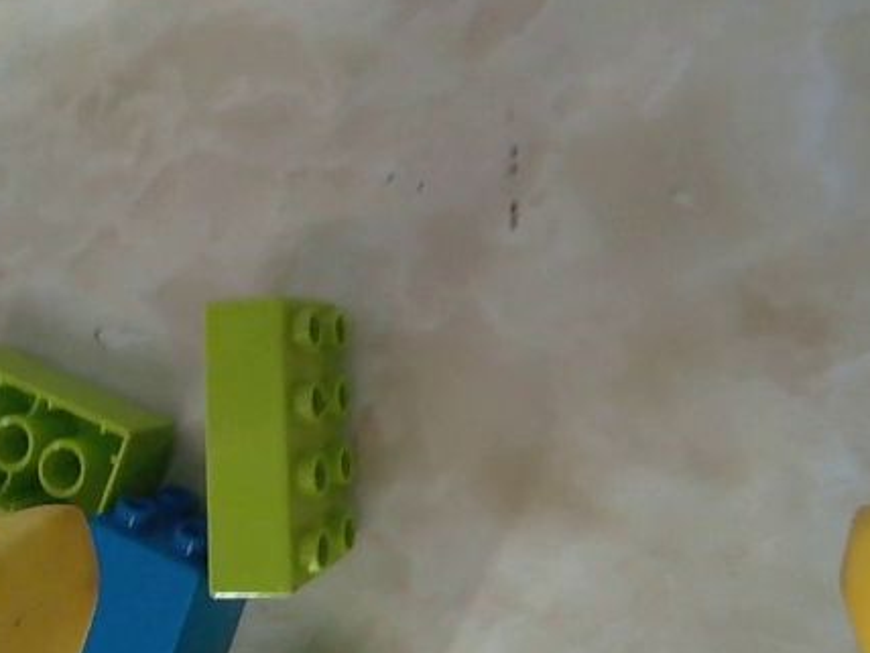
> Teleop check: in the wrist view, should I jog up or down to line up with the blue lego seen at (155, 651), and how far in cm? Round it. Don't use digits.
Eight centimetres down
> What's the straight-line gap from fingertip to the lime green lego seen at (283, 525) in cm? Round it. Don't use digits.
Nine centimetres
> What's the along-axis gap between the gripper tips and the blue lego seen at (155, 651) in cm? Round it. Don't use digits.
Five centimetres
